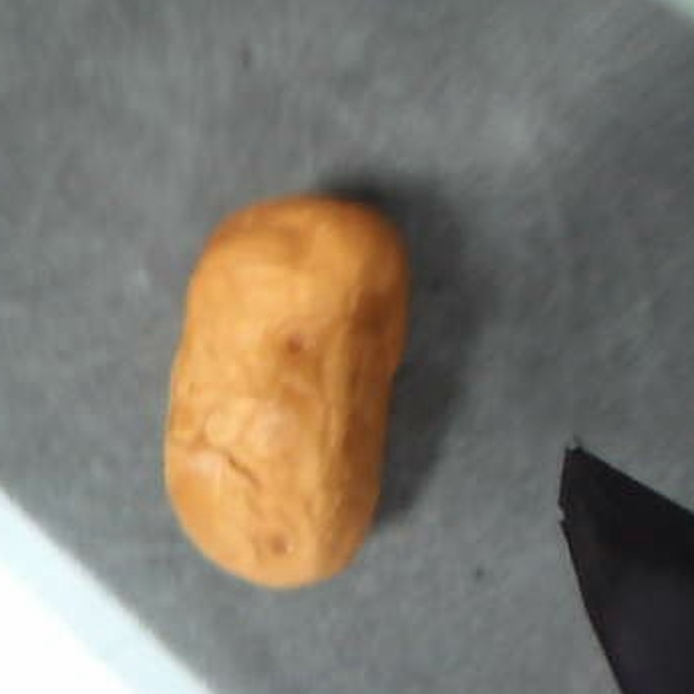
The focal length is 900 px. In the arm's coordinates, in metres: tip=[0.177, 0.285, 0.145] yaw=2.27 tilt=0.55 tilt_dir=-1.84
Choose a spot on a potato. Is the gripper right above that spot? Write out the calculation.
Potato: pixel (290, 344)
Going straight down, the gripper lands at: (373, 427)
Gap right in the picture ≈ -0.015 m
Gap up in the picture ≈ 0.018 m
Picture right, in the arm's axes = (cos(yaw), sin(yaw)) = (cos(2.27), sin(2.27)) = (-0.644, 0.765)
Picture up, in the arm's axes = (-sin(yaw), cos(yaw)) = (-0.765, -0.644)
Move = gap right × picture right + gap up × picture up = -0.015 × (-0.644, 0.765) + 0.018 × (-0.765, -0.644) = (-0.004, -0.023) m
New position = tip + move = (0.177, 0.285) + (-0.004, -0.023) = (0.173, 0.262) m
Length of the move = √((-0.004)² + (-0.023)²) = 0.023 m
Lined up (within 0.02 m)? 0.023 ≥ 0.02, so no
